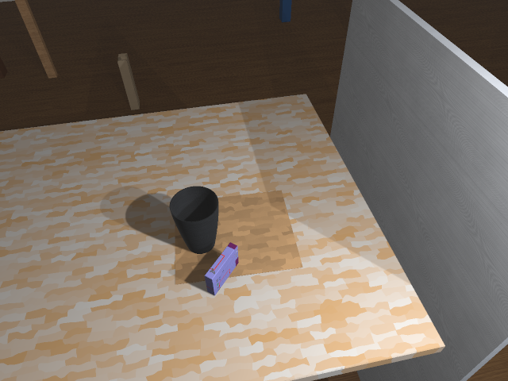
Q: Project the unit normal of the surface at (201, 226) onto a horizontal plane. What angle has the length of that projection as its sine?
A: 85°
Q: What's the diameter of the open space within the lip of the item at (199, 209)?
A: 9.2 cm
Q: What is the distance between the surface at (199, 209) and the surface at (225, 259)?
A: 13.9 cm
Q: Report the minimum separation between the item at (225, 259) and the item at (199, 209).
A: 4.0 cm
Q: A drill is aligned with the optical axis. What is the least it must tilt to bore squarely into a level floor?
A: 44°
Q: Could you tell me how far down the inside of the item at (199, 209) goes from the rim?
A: 12.0 cm
